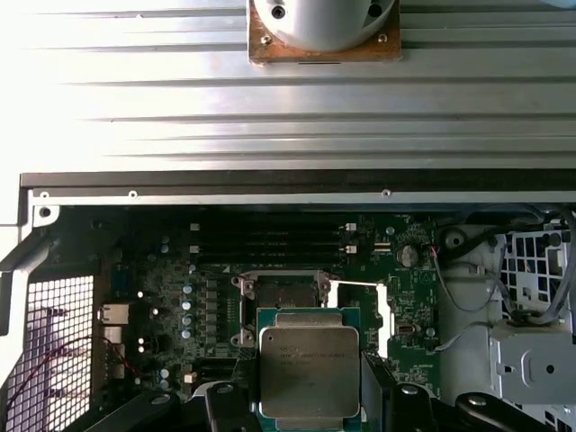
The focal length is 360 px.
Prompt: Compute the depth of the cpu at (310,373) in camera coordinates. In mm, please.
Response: 143

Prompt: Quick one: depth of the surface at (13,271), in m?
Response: 0.209

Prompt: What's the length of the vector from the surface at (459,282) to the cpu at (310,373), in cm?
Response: 26.1

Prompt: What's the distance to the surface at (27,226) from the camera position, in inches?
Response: 7.8

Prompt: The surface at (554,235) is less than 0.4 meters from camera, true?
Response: yep

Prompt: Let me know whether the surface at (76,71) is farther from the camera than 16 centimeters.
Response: yep

